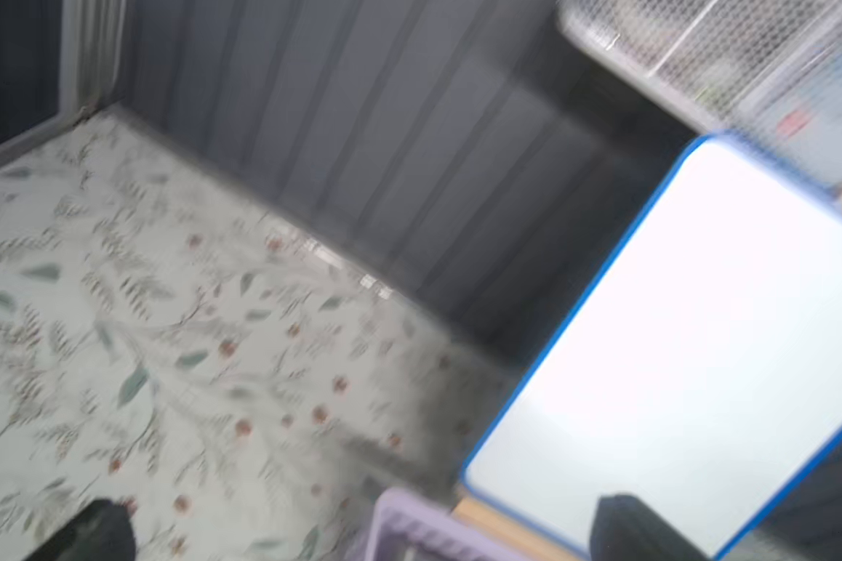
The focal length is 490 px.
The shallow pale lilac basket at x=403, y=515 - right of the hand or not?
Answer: yes
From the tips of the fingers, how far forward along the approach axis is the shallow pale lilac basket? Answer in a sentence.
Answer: In the gripper's forward direction, the gap from the tips to the shallow pale lilac basket measures 17.0 centimetres.
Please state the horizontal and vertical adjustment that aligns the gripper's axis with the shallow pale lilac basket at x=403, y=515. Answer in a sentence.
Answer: To center the shallow pale lilac basket at x=403, y=515 on the tool axis, the gripper moves 3.5 centimetres to the right and 23.6 centimetres down.
